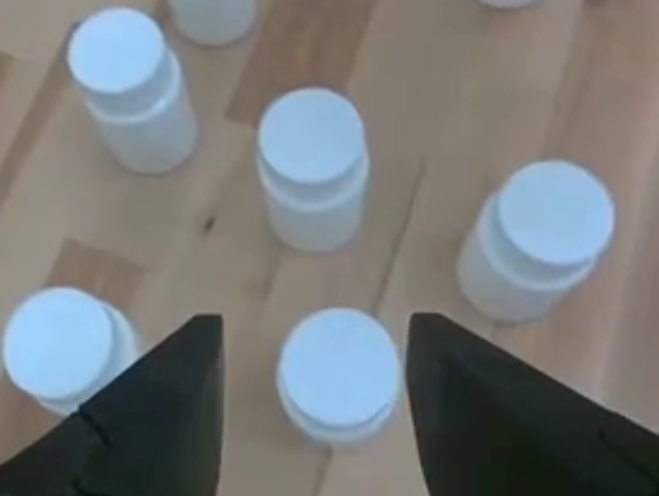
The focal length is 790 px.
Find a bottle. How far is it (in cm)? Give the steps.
Position in the image: (126, 71)
Endpoints: (89, 113), (180, 68)
Apparent size = √((180 - 89)² + (113 - 68)²) = 102 px
Physical size ≈ 3.8 cm
Depth = focal length × physical size / apparent size = 790 × 3.8 / 102 = 29.4 cm
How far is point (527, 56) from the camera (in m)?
0.344
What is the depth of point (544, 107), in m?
0.335
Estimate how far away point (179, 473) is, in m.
0.072
